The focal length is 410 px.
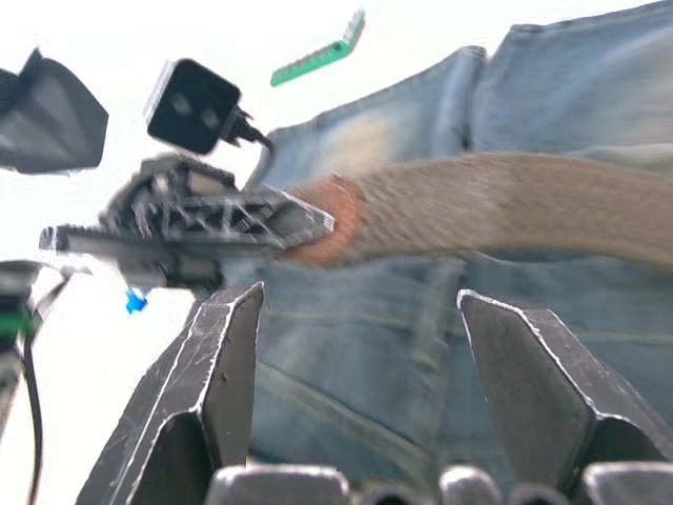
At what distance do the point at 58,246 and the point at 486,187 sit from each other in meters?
0.145

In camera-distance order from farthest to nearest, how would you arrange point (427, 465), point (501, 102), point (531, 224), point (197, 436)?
point (501, 102), point (427, 465), point (531, 224), point (197, 436)

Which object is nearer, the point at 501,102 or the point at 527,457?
the point at 527,457

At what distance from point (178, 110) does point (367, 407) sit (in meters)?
0.178

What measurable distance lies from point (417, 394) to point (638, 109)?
0.696ft

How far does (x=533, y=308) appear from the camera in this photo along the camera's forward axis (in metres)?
0.085

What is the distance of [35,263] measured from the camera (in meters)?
0.230

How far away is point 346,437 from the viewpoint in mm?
223

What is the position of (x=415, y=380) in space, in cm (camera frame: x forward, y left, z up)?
(21.7, -4.1, -6.8)

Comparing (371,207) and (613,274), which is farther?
(613,274)

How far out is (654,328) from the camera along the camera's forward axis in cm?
17.4

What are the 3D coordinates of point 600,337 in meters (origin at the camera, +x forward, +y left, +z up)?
(0.182, -0.117, -0.039)

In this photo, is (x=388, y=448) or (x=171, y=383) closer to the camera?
(x=171, y=383)

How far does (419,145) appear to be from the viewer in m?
0.343

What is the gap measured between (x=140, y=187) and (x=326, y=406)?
0.154 meters

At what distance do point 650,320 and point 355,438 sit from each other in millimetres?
149

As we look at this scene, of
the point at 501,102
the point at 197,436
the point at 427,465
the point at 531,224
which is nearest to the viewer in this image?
the point at 197,436

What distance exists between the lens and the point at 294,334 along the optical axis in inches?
11.11

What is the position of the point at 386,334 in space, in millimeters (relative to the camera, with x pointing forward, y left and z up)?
(241, -29, -49)

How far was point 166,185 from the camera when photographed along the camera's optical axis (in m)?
0.176

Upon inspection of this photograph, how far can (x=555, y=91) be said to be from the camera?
0.949 ft

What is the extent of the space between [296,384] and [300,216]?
0.490ft

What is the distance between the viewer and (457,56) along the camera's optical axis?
15.32 inches
